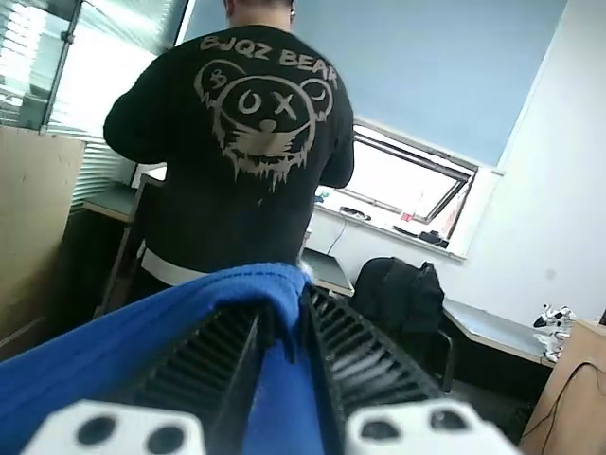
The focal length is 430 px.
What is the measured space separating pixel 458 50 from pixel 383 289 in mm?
1307

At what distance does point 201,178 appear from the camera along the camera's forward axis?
851 mm

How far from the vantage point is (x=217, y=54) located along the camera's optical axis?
0.833 m

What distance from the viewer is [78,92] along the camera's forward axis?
154.1cm

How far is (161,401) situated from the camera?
0.083 m

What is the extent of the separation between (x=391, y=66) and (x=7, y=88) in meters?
1.707

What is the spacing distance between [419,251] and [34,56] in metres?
1.967

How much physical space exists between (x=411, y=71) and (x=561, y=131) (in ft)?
2.954

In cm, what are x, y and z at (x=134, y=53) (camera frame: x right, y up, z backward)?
(-73.4, 72.2, -177.8)

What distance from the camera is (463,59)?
2.253m

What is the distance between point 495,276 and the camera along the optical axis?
8.143 ft

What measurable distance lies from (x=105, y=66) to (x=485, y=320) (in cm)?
200.4

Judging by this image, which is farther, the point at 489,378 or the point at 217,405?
the point at 489,378

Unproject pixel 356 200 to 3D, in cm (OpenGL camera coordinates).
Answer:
(25.1, 15.5, -241.0)

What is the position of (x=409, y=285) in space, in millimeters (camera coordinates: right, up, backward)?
(479, -285, -2101)

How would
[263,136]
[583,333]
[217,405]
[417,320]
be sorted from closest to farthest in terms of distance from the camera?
1. [217,405]
2. [263,136]
3. [583,333]
4. [417,320]

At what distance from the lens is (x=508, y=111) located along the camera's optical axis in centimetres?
230.5

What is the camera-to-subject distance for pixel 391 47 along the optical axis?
2233mm

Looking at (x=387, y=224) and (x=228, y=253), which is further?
(x=387, y=224)

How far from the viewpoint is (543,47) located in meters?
2.262

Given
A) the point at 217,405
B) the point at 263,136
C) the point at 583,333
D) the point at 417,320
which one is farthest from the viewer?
the point at 417,320

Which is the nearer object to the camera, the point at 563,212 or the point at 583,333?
the point at 583,333

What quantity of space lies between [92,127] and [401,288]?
5.025 ft
